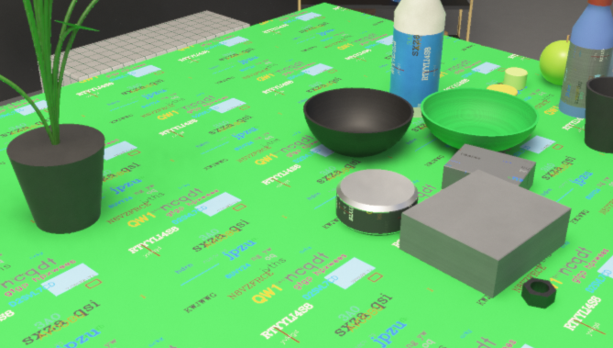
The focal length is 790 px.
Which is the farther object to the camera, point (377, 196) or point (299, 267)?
point (377, 196)

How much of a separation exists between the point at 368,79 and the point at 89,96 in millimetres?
402

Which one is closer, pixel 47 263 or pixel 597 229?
pixel 47 263

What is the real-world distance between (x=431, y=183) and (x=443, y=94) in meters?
0.177

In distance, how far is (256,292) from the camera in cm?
71.7

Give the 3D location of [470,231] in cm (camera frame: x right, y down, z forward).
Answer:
(15.2, 5.3, 72.9)

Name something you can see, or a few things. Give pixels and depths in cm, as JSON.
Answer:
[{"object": "can", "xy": [374, 201], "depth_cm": 79.1}, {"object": "bottle", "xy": [418, 39], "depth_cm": 99.8}, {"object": "box", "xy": [484, 231], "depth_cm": 72.9}, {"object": "bowl", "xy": [357, 117], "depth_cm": 100.8}]

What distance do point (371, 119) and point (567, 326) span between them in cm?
40.8

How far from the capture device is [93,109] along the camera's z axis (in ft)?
3.490

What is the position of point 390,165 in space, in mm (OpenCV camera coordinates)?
(100, -10, 931)

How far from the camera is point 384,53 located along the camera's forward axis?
4.142ft

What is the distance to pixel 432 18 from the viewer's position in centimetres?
98.8

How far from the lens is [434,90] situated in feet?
3.421

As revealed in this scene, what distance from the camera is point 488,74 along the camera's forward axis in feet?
3.894

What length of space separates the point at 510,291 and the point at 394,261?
11.2 cm

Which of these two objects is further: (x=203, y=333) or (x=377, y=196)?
(x=377, y=196)

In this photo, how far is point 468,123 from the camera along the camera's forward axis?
102.4 centimetres

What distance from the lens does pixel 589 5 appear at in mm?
1004
